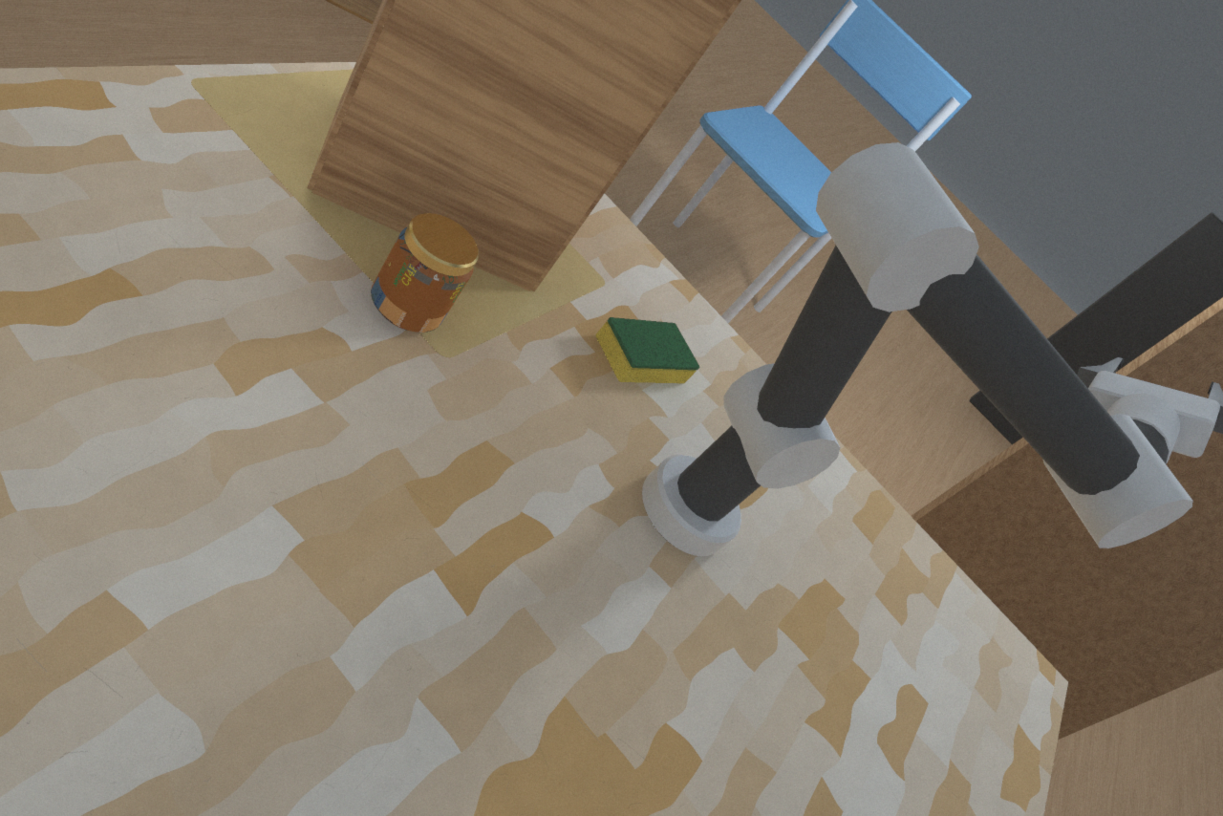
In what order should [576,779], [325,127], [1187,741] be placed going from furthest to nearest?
1. [1187,741]
2. [325,127]
3. [576,779]

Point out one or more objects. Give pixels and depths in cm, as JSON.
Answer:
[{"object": "sponge", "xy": [647, 351], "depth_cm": 99.3}]

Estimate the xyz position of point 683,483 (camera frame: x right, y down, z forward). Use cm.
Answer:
(7.2, 7.6, 86.3)

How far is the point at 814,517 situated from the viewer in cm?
103.3

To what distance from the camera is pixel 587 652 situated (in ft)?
2.383

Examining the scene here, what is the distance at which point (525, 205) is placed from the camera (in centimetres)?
91.2

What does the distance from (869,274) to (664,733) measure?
1.333 ft

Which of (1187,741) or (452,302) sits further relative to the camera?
(1187,741)

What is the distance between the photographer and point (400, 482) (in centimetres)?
72.8

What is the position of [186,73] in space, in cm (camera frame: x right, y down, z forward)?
(-44.2, -34.8, 90.0)

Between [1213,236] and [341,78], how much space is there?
273.1 cm

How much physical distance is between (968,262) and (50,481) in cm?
63.7

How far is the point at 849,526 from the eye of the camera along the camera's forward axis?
1.062 m

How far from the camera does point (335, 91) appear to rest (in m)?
1.027

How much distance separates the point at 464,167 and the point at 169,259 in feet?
0.956

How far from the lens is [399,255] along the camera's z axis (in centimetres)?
79.4

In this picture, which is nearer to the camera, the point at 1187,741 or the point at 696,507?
the point at 696,507

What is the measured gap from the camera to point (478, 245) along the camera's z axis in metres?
0.946
